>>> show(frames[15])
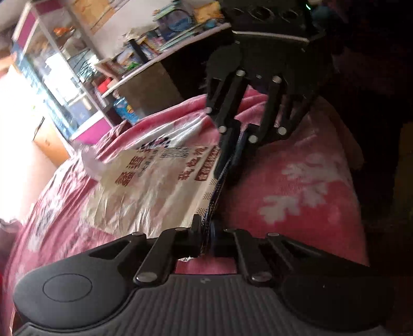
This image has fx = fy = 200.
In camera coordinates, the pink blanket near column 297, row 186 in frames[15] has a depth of 157mm.
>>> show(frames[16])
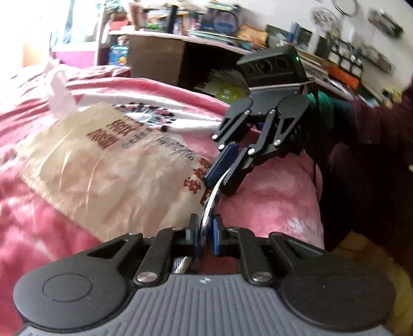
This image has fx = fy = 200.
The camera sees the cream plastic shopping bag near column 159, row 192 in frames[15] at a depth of 228mm.
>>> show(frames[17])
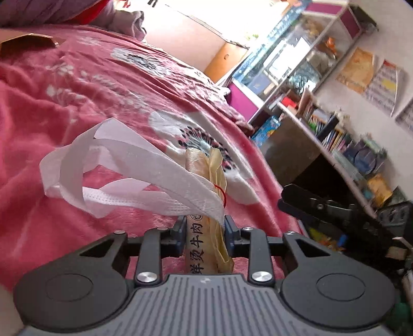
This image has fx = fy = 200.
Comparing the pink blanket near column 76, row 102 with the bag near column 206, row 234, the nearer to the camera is the bag.
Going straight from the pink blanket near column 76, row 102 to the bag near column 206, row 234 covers 271mm.
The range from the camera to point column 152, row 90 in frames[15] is 1038mm.
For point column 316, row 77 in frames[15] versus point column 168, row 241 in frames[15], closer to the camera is point column 168, row 241 in frames[15].
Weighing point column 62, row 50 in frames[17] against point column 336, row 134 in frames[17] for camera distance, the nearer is point column 62, row 50 in frames[17].
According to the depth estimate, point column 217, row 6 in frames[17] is 2529mm from the camera.
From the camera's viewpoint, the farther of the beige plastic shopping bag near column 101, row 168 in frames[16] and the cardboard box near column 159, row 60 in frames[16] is the cardboard box.
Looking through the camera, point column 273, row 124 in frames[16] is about 210mm away.
